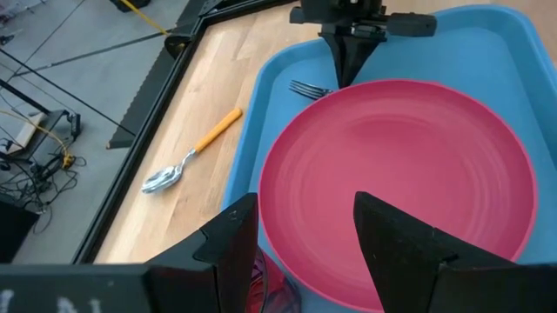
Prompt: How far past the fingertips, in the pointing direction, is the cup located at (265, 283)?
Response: 2.0 in.

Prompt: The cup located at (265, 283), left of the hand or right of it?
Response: Left.

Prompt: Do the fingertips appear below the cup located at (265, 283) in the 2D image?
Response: No.

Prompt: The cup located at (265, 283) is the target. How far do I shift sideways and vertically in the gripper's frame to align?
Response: 0.8 in left and 3.4 in down.

